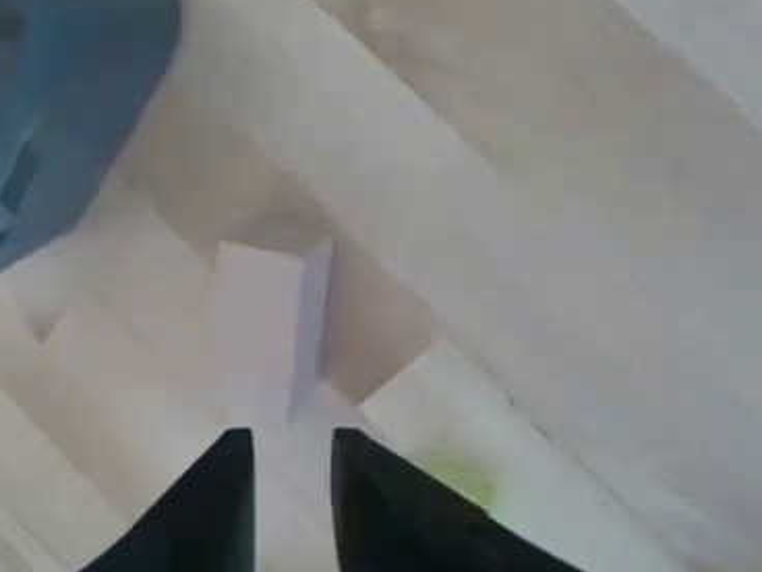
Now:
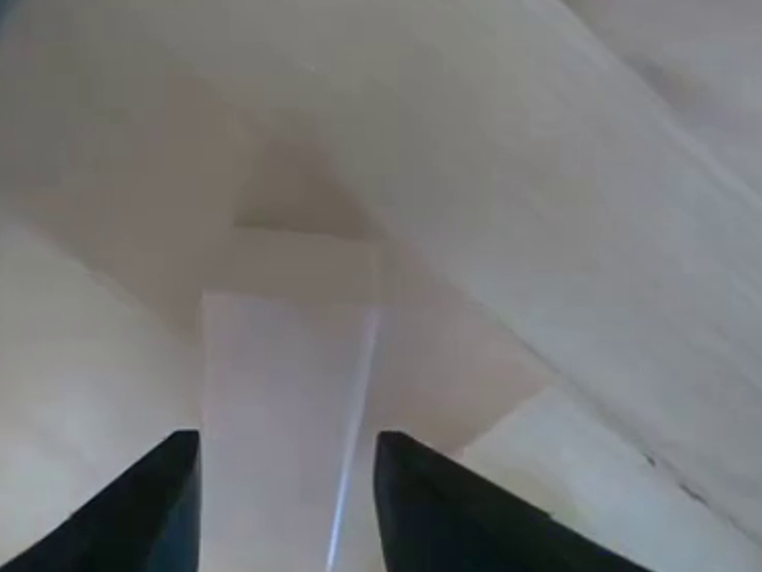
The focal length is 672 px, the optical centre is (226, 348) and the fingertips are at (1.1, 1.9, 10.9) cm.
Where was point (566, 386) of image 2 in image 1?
[452, 338]
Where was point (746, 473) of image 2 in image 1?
[575, 418]
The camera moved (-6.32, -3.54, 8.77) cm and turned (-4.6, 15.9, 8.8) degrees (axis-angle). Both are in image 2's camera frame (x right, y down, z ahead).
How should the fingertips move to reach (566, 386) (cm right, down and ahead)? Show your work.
Match in image 1: (452, 338)
Lens distortion: small
Corrected for the turn = (452, 338) rotated by (4.6, -15.9, -8.8) degrees = (251, 267)
Parallax in x = 251 − 566 = -315 px
Pixels from centre = 251 − 226 = 25 px
Depth = (focal length × move right − pixels from centre × move ahead) ÷ parallax = (672 × (-6.32) − 25 × 8.77) ÷ (-315) = (-4247.04 − 219.25) ÷ (-315) = -4466.29 ÷ (-315) = 14.2 cm
Right of the camera = (x − centre x) × depth ÷ focal length = (566 − 226) × 14.2 ÷ 672 = 7.2 cm
Down from the camera = (y − centre y) × depth ÷ focal length = (386 − 348) × 14.2 ÷ 672 = 0.8 cm
From the fingertips = (right, down, depth) − fingertips = (7.2, 0.8, 14.2) − (1.1, 1.9, 10.9) = (6.1, -1.1, 3.3) cm
Between the fingers? no
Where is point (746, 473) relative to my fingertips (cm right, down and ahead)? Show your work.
Match in image 1: (575, 418)
Lens distortion: small
Corrected for the turn = (575, 418) rotated by (4.6, -15.9, -8.8) degrees = (365, 324)
Parallax in x = 365 − 746 = -381 px
Pixels from centre = 365 − 226 = 139 px
Depth = (focal length × move right − pixels from centre × move ahead) ÷ parallax = (672 × (-6.32) − 139 × 8.77) ÷ (-381) = (-4247.04 − 1219.03) ÷ (-381) = -5466.07 ÷ (-381) = 14.3 cm
Right of the camera ≈ 11.2 cm
Down from the camera ≈ 2.7 cm
From the fingertips = (right, down, depth) − fingertips = (11.2, 2.7, 14.3) − (1.1, 1.9, 10.9) = (10.1, 0.8, 3.4) cm
Between the fingers? no
